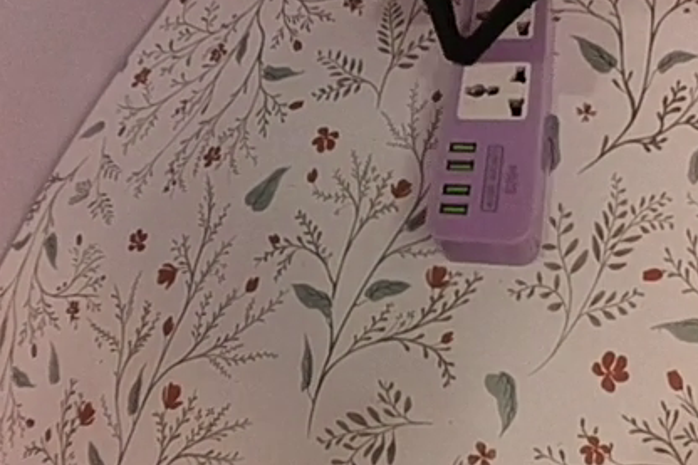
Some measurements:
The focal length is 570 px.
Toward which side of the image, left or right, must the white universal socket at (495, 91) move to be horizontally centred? left
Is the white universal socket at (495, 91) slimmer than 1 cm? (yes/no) no
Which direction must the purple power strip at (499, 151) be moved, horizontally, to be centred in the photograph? left
